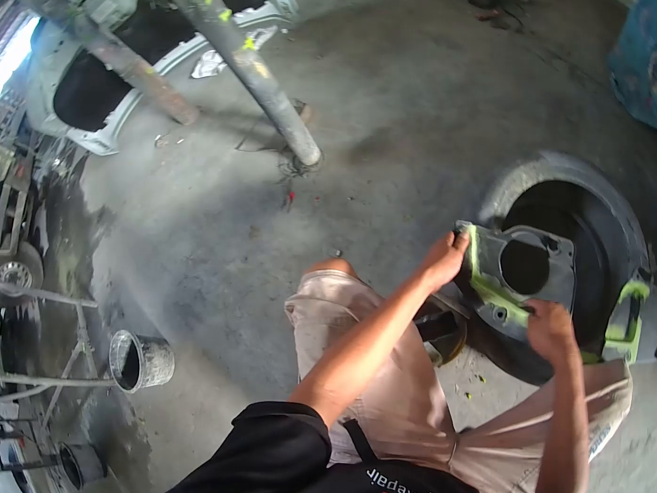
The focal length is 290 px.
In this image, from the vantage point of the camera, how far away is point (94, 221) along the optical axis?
138.4 centimetres

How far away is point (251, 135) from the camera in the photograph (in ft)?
3.659

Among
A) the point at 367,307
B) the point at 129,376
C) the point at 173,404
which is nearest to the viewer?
the point at 367,307

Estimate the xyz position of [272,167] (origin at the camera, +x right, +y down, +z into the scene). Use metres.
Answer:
(-0.201, -0.288, 1.017)

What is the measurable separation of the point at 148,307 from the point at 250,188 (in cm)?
66.7

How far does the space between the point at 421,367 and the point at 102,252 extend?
1623mm

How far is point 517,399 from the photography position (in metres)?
0.583

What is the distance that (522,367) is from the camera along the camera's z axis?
0.459m

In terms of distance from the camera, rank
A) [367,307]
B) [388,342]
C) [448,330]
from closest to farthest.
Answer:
[388,342] → [367,307] → [448,330]

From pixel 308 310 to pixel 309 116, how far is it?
32.96 inches

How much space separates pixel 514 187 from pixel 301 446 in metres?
0.649

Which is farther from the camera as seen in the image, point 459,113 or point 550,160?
point 459,113

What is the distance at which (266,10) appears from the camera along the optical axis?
1.084 meters

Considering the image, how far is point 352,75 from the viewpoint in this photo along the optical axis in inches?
41.61

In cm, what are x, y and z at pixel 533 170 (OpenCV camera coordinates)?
(49.3, -18.5, 55.2)

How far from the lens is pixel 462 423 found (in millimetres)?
610

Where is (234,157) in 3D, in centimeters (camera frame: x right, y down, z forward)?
(-37.4, -36.4, 109.3)

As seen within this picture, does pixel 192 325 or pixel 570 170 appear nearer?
pixel 570 170

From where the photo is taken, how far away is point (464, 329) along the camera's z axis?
21.13 inches

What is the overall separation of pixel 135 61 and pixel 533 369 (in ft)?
5.218

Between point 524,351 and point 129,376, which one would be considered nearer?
point 524,351

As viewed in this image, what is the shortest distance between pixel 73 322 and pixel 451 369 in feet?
6.495

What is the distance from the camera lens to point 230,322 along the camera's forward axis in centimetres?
89.4
